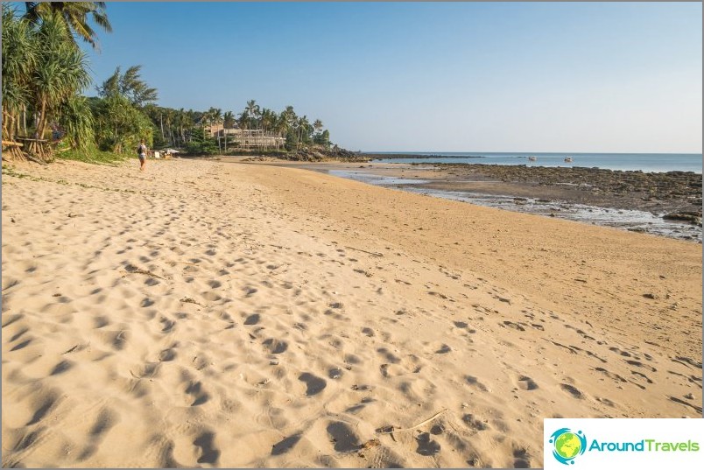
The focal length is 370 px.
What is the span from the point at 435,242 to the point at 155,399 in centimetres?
791

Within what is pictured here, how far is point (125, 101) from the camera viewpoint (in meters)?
28.5

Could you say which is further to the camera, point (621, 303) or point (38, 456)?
point (621, 303)

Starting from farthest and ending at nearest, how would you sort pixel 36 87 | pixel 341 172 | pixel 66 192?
pixel 341 172, pixel 36 87, pixel 66 192

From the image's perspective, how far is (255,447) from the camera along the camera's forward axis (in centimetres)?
214

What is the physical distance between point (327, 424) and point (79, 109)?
21.2m

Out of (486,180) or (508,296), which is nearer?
(508,296)

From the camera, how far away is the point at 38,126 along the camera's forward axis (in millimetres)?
15609

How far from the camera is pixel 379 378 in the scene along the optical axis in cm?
303

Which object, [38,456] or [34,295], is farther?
[34,295]

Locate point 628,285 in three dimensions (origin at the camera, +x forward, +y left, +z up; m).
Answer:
(7.16, -5.39, -0.99)

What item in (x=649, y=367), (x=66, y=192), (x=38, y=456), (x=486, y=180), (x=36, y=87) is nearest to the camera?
(x=38, y=456)

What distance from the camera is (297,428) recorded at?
2.33 meters

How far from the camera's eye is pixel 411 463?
7.16ft

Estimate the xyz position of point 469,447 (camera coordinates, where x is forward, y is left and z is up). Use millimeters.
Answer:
(2367, -759, -1372)

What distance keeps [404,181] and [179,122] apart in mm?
62846

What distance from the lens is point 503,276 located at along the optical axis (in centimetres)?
713

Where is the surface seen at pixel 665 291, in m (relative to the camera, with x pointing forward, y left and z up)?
(7.00, -5.96, -1.07)

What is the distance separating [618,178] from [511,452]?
137 ft

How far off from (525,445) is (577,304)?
4.33m

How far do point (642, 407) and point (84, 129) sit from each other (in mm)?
22505

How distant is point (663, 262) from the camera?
9.00 metres

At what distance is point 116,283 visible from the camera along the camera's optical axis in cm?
404
